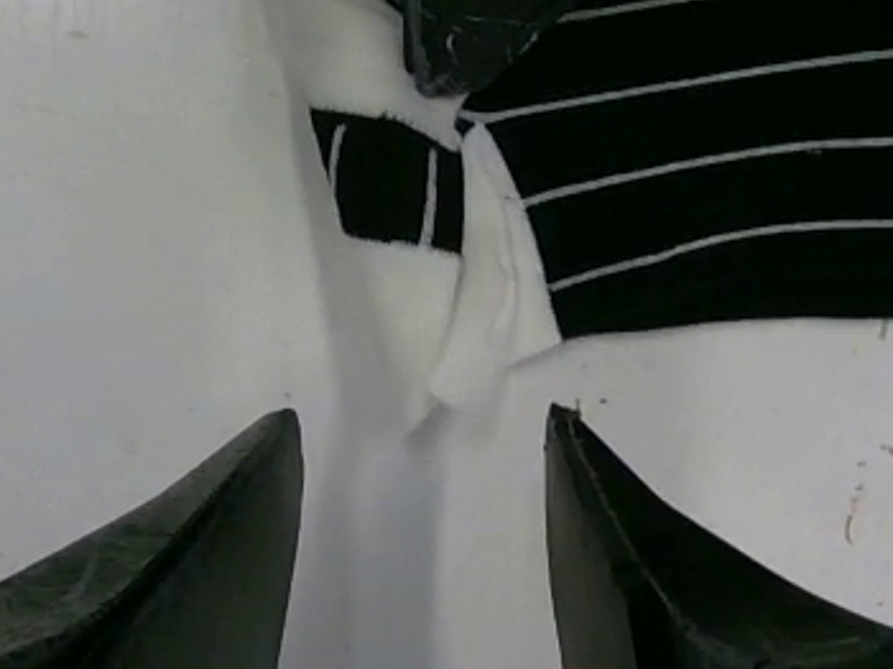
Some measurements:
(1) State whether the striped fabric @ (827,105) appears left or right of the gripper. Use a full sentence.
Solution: Relative to my fingers, the striped fabric @ (827,105) is on my right.
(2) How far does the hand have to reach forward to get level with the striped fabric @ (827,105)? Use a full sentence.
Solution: The axial distance from the jaws to the striped fabric @ (827,105) is 3.0 in.
